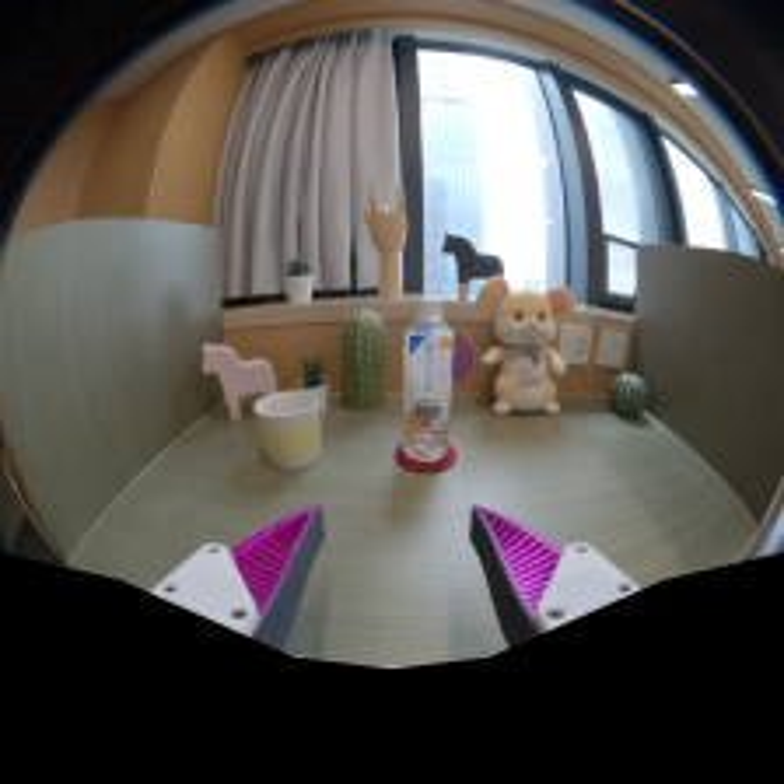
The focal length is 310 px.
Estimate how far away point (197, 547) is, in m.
0.248
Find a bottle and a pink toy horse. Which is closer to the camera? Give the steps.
Bottle: at (428, 344), depth: about 35.3 cm
Pink toy horse: at (239, 376), depth: about 52.2 cm
Compare the depths: 35.3 < 52.2
Answer: bottle
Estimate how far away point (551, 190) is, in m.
1.013
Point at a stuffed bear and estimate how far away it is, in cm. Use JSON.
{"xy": [523, 320], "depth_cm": 50.4}
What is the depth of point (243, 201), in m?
0.721
